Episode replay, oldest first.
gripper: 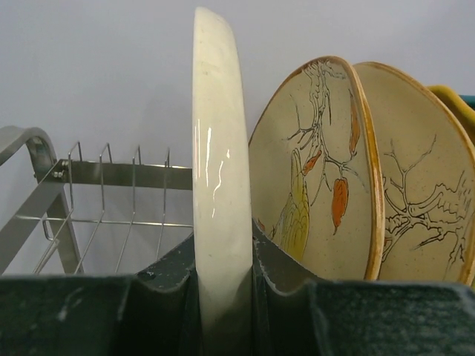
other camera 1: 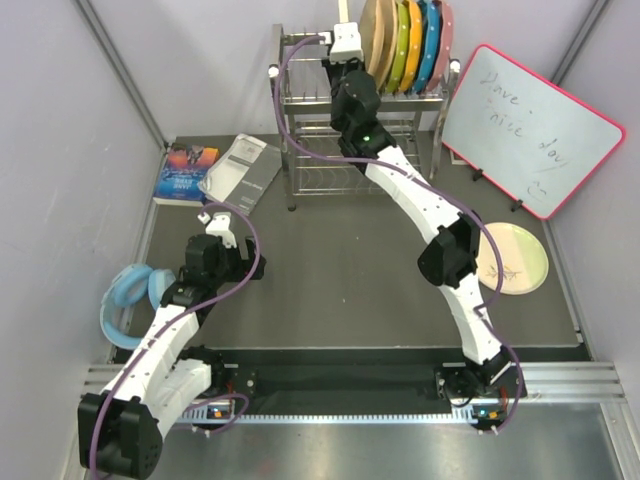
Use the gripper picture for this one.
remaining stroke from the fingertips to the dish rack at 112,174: 11.2 cm
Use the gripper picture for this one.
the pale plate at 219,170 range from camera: 8.1 cm
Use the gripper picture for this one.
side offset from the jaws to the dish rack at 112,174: 12.2 cm to the left
